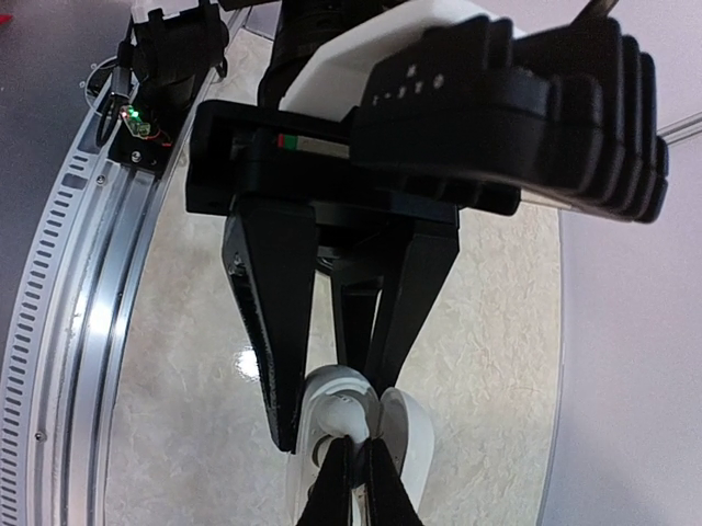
**Is the surface at 308,264 located more distant from the camera compared to the surface at 91,242? Write 1 for yes and 0 for no.**
0

**The surface at 603,436 closer than the surface at 194,483? Write 1 for yes and 0 for no.**
0

**Is it the case that the surface at 430,351 lies farther from the camera than the surface at 99,104? Write 1 for yes and 0 for no.**
1

**How far does the camera sit from the surface at 660,121? In mm, please. No need to be exact. Write numbers in words.**
Five hundred fourteen millimetres

